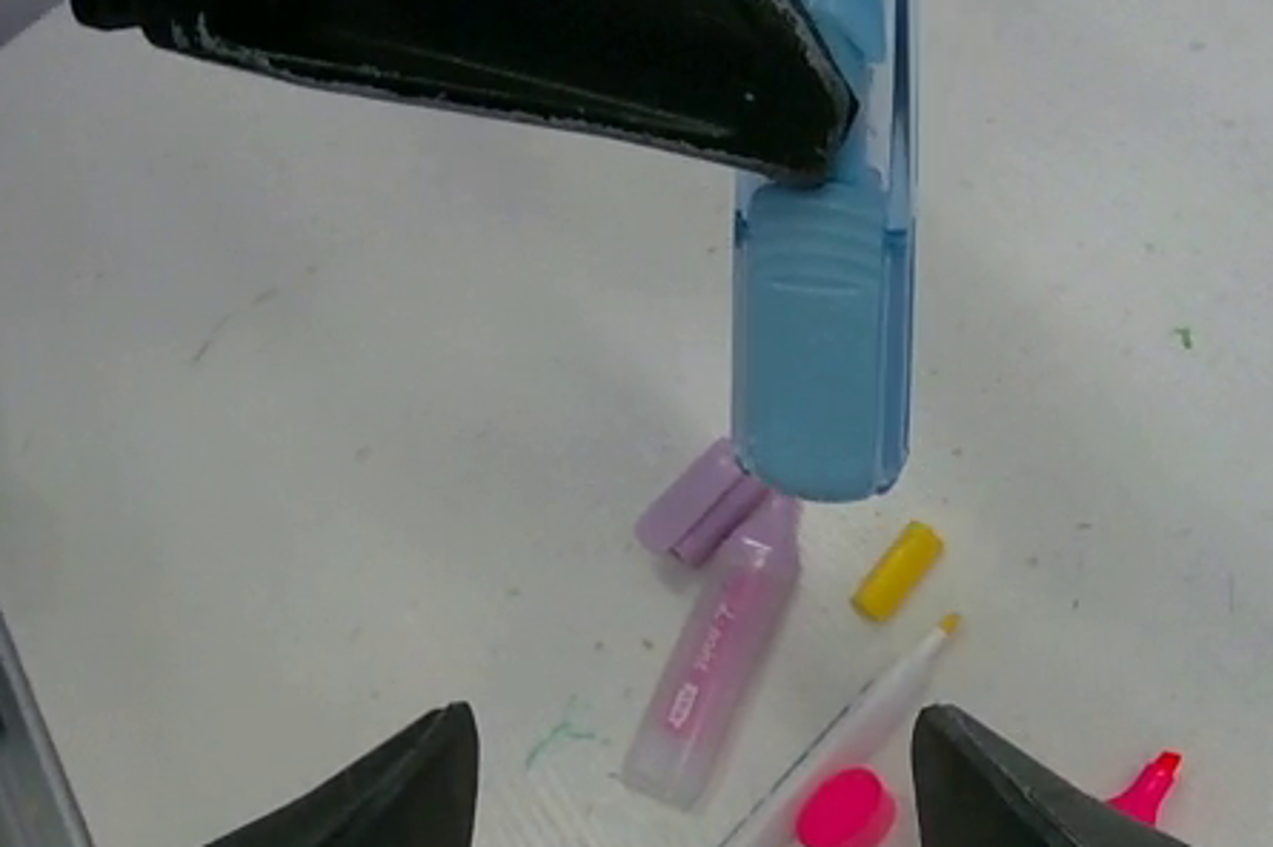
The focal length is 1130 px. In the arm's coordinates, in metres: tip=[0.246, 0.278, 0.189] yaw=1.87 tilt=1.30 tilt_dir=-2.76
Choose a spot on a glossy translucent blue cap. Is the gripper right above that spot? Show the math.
Glossy translucent blue cap: at (845, 10)
Spot straight below the gripper: (864, 842)
Gap right in the picture ≈ 0.030 m
Gap up in the picture ≈ 0.068 m
Picture right, in the arm's axes = (cos(yaw), sin(yaw)) = (cos(1.87), sin(1.87)) = (-0.295, 0.956)
Picture up, in the arm's axes = (-sin(yaw), cos(yaw)) = (-0.956, -0.295)
Move = gap right × picture right + gap up × picture up = 0.030 × (-0.295, 0.956) + 0.068 × (-0.956, -0.295) = (-0.074, 0.009) m
Target = tip + move = (0.246, 0.278) + (-0.074, 0.009) = (0.172, 0.287) m
Length of the move = √((-0.074)² + 0.009²) = 0.075 m
Lined up (within 0.02 m)? 0.075 ≥ 0.02, so no
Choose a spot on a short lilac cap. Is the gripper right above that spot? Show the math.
Short lilac cap: at (696, 502)
Spot straight below the gripper: (864, 842)
Gap right in the picture ≈ -0.047 m
Gap up in the picture ≈ 0.103 m
Picture right, in the arm's axes = (cos(yaw), sin(yaw)) = (cos(1.87), sin(1.87)) = (-0.295, 0.956)
Picture up, in the arm's axes = (-sin(yaw), cos(yaw)) = (-0.956, -0.295)
Move = gap right × picture right + gap up × picture up = -0.047 × (-0.295, 0.956) + 0.103 × (-0.956, -0.295) = (-0.085, -0.075) m
Target = tip + move = (0.246, 0.278) + (-0.085, -0.075) = (0.161, 0.203) m
Length of the move = √((-0.085)² + (-0.075)²) = 0.113 m
Lined up (within 0.02 m)? 0.113 ≥ 0.02, so no
